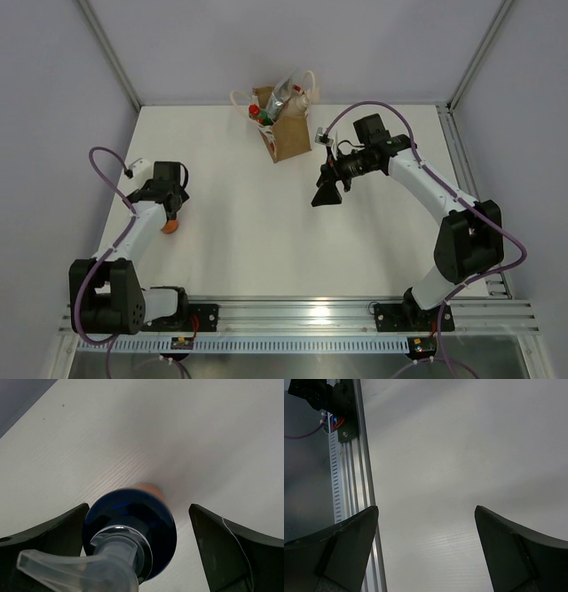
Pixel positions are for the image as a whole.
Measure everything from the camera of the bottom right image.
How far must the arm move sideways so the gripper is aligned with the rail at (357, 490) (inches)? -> left: 6.8 inches
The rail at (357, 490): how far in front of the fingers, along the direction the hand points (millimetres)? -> ~194 millimetres
